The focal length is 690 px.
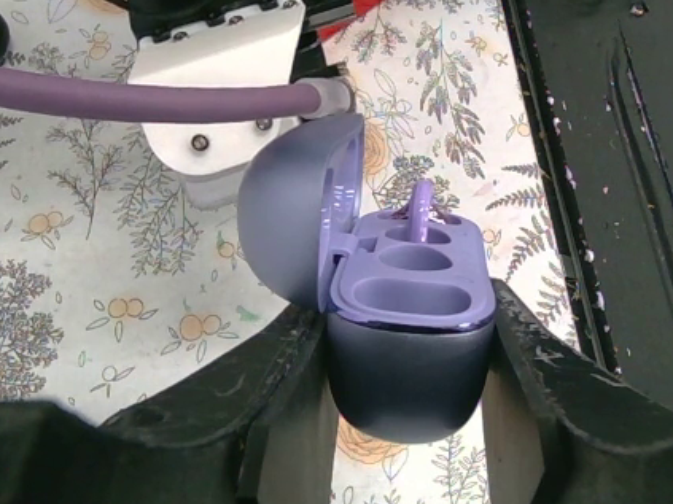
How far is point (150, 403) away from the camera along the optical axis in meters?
0.08

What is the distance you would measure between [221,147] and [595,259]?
24.1 centimetres

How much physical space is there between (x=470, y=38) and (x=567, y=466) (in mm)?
390

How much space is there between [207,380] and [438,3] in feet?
1.26

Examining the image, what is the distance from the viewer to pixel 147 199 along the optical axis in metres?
0.37

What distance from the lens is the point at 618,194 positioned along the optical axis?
38.2 cm

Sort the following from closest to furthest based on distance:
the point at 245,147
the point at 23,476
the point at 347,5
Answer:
the point at 23,476 → the point at 245,147 → the point at 347,5

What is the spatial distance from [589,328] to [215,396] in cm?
31.2

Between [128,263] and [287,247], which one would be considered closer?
[287,247]

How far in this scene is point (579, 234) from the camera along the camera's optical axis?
14.75 inches

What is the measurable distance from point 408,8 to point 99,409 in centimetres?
28.5

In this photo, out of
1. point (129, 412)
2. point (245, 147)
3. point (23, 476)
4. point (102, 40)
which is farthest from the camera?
point (102, 40)

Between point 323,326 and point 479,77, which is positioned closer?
point 323,326

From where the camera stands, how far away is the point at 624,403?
7.8cm

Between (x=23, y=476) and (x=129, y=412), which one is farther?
(x=129, y=412)

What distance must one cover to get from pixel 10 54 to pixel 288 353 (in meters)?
0.36

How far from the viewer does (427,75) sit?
0.40 meters

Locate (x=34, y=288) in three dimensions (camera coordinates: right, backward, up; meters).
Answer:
(-0.145, -0.352, -0.017)

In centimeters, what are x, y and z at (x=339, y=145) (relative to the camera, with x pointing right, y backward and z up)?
(0.1, -11.4, 1.8)

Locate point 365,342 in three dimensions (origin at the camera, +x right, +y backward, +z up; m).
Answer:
(0.005, -0.103, -0.013)

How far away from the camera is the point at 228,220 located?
367 millimetres

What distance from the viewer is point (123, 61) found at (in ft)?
1.30

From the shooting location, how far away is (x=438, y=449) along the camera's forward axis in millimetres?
334
